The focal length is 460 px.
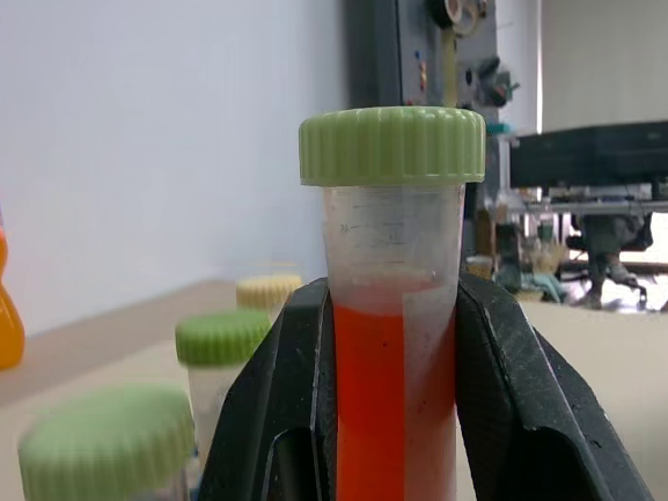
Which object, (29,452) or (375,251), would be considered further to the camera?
(29,452)

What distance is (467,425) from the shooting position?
0.08 metres

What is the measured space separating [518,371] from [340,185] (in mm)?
38

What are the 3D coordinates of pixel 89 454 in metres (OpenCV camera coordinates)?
(-0.050, 0.042, 0.094)

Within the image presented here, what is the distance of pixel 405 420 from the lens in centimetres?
8.1

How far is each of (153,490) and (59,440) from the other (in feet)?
0.07

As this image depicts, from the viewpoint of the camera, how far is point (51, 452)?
0.313ft

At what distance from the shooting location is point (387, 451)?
0.08 metres

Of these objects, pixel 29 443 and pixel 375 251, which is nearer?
pixel 375 251

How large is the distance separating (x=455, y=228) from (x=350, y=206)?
0.02 meters

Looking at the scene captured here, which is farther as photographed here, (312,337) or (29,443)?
(29,443)

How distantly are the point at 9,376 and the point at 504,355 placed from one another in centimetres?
52.2

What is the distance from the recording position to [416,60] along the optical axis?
122.5 centimetres

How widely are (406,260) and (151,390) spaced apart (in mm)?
83

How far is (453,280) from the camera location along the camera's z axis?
8.0 centimetres

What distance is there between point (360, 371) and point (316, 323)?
0.042ft

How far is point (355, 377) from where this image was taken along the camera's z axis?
0.08 m

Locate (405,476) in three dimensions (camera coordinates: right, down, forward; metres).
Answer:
(0.013, 0.041, 0.083)

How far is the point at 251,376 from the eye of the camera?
0.223 ft

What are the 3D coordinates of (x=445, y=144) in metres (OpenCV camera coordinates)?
(0.017, -0.016, 0.070)

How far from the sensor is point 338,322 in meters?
0.08
